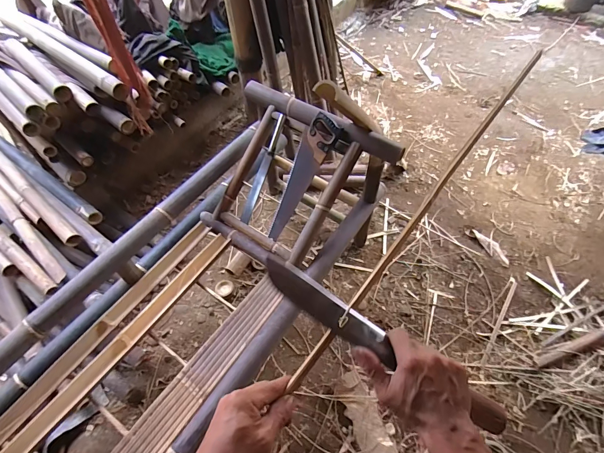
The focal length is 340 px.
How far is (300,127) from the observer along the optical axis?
123.7 cm

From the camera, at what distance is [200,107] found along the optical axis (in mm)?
1840

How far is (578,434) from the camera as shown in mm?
1131

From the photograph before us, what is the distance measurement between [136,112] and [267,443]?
4.302ft

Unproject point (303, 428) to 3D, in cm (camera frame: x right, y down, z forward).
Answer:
(0.5, 70.6, 118.2)

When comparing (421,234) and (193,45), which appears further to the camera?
(193,45)

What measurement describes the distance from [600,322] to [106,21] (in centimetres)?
204.6

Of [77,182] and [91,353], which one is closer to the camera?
[91,353]

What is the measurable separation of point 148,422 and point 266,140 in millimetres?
986

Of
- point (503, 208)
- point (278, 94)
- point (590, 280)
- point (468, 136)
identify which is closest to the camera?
point (278, 94)

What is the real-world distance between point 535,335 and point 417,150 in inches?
41.84

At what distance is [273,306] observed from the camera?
1084 millimetres

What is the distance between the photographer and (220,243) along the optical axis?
1225 millimetres

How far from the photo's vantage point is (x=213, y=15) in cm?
173.0

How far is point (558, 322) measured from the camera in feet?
4.388

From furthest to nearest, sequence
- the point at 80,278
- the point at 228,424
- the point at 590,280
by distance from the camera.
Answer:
the point at 590,280 > the point at 80,278 > the point at 228,424

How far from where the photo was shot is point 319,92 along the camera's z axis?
0.864 m

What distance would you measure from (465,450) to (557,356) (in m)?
1.250

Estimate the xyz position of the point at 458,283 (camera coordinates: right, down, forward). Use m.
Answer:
(0.678, 0.249, 1.469)

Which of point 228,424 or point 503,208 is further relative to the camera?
point 503,208

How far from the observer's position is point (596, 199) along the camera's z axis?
1.635 m

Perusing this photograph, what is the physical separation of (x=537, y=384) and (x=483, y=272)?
17.90 inches

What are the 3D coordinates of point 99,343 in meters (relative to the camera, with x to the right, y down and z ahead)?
(-0.613, 0.353, 1.026)
